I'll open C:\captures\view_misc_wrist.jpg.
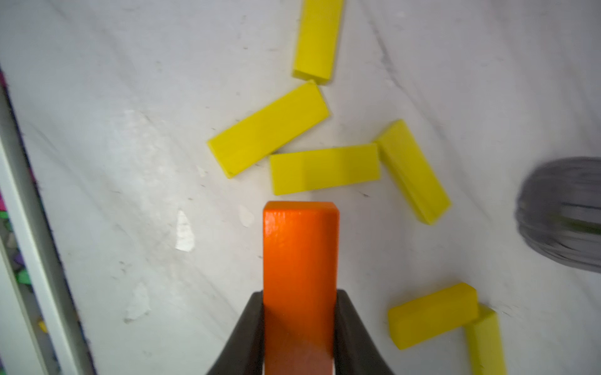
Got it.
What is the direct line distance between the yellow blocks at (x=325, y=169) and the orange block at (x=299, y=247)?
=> 9.7 cm
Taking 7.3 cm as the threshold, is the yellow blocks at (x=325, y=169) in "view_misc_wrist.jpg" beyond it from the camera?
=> Yes
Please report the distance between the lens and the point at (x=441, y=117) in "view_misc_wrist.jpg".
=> 20.6 cm
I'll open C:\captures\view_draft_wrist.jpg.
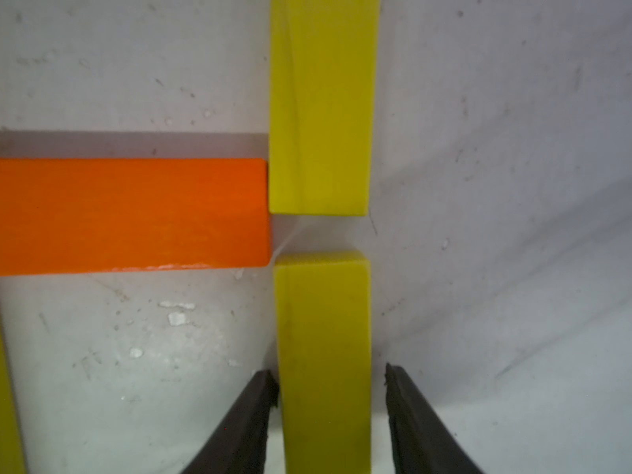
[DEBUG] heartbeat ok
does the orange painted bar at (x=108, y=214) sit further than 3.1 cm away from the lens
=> Yes
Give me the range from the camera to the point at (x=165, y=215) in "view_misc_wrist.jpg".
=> 15.5 cm
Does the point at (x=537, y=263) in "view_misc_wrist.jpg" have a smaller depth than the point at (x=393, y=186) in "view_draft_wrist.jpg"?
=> No
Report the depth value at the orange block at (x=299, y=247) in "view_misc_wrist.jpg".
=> 7.8 cm
